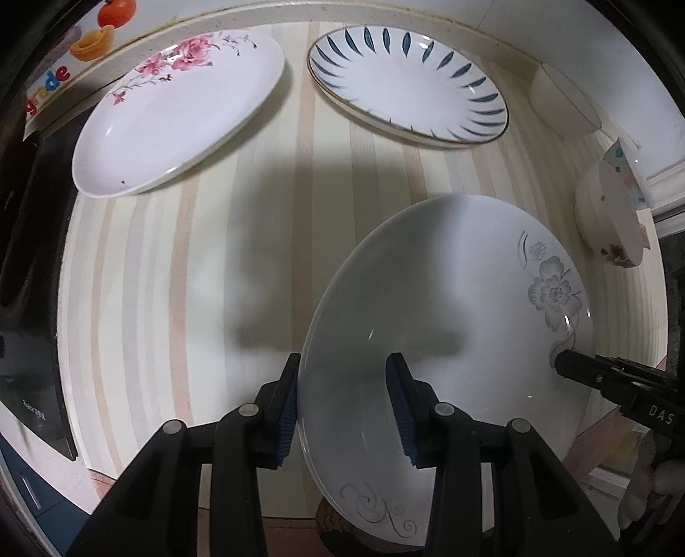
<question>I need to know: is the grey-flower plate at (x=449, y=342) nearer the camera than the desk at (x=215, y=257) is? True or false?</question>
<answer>True</answer>
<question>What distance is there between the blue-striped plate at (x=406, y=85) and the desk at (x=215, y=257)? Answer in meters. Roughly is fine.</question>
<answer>0.25 meters</answer>
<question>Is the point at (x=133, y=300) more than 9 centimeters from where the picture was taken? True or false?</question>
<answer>True</answer>
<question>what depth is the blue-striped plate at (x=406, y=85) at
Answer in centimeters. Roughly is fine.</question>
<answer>21 centimeters</answer>
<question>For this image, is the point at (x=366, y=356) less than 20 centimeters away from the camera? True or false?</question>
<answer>True</answer>
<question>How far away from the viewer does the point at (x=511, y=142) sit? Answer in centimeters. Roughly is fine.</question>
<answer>21 centimeters</answer>
